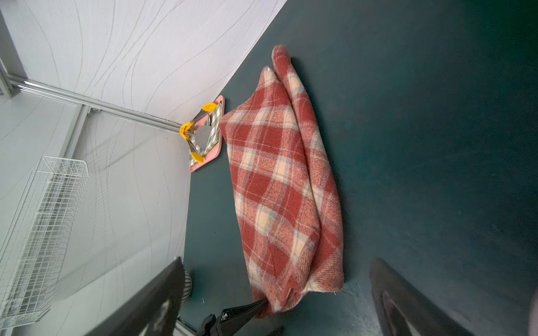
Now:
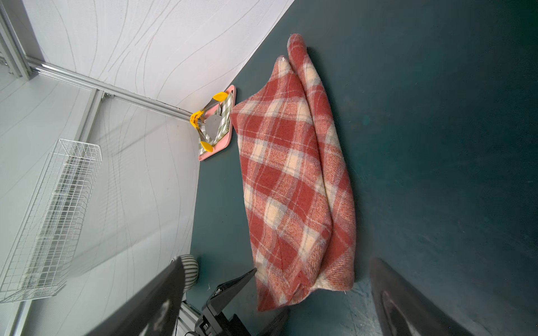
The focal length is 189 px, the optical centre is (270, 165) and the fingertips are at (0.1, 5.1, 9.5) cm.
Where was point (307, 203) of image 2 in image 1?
[296, 208]
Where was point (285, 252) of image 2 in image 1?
[277, 258]
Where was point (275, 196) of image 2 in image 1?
[265, 203]
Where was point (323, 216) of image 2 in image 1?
[311, 219]
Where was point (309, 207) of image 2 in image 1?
[298, 211]
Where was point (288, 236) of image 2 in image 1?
[279, 242]
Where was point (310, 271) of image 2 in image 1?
[300, 275]
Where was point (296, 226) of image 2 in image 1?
[287, 231]
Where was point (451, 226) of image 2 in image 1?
[429, 220]
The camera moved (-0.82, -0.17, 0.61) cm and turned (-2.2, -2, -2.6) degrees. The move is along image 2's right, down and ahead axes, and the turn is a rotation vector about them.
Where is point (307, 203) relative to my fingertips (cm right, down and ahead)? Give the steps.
Match in image 1: (296, 208)
Lens distortion: small
Corrected for the turn = (296, 208) rotated by (2.2, 2, 2.6) degrees = (301, 202)
Shift in x = 301 − 307 = -6 px, too small to triangulate
Depth ≈ 28.0 cm
Right of the camera ≈ 5.5 cm
Down from the camera ≈ 5.2 cm
Offset = (right, down, depth) − fingertips = (5.5, 5.2, 28.0) − (0.1, 5.1, 9.5) = (5.4, 0.1, 18.5) cm
Between the fingers? no
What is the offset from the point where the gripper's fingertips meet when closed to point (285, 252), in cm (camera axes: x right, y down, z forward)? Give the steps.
Match in image 1: (277, 258)
Lens distortion: small
Corrected for the turn = (277, 258) rotated by (2.2, 2, 2.6) degrees = (279, 250)
Shift in x = 279 − 285 = -6 px, too small to triangulate
Depth ≈ 29.8 cm
Right of the camera ≈ 2.3 cm
Down from the camera ≈ 12.7 cm
Offset = (right, down, depth) − fingertips = (2.3, 12.7, 29.8) − (0.1, 5.1, 9.5) = (2.2, 7.6, 20.3) cm
Between the fingers? no
